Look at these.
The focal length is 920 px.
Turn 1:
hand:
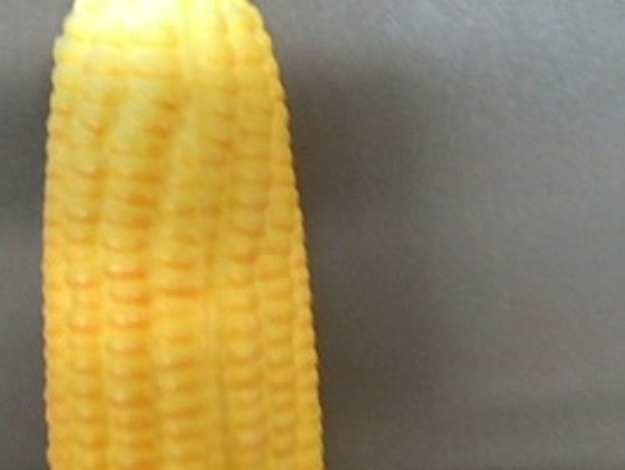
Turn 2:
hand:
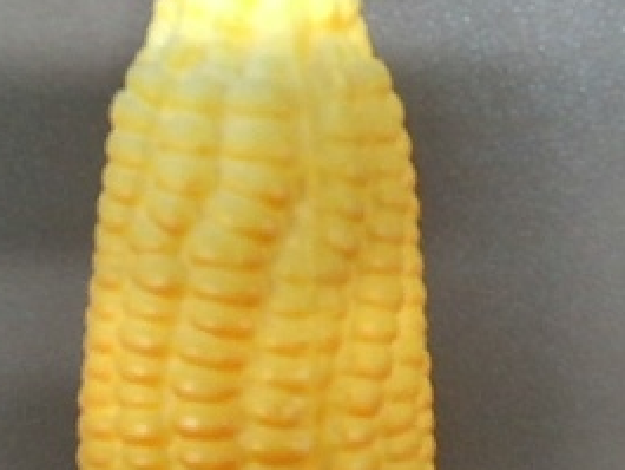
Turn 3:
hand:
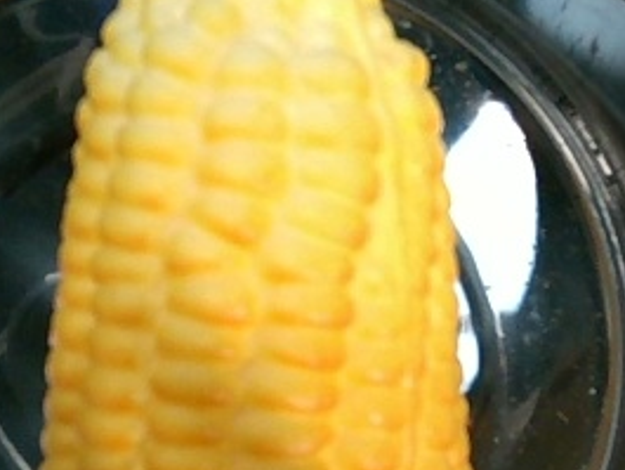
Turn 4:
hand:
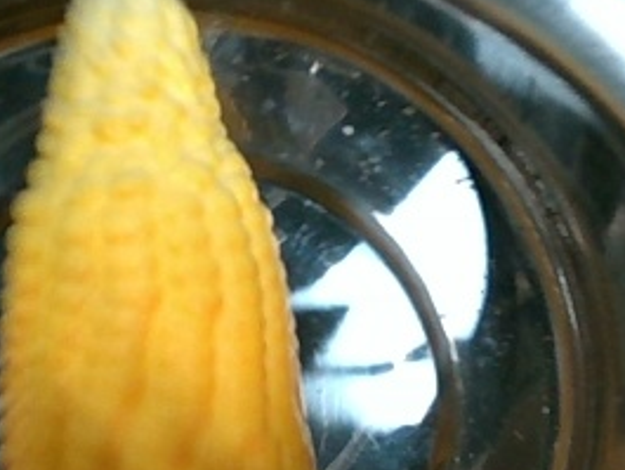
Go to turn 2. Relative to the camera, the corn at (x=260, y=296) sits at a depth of 10.0 cm.
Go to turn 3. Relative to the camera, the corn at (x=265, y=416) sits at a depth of 9.1 cm.
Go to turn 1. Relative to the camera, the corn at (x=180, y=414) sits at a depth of 14.5 cm.
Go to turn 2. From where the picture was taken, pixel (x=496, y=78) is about 13.5 cm away.
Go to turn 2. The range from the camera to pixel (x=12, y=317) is 14.3 cm.
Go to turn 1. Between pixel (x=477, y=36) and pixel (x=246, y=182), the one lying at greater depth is pixel (x=477, y=36).
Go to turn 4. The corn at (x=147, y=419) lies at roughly 13.5 cm from the camera.
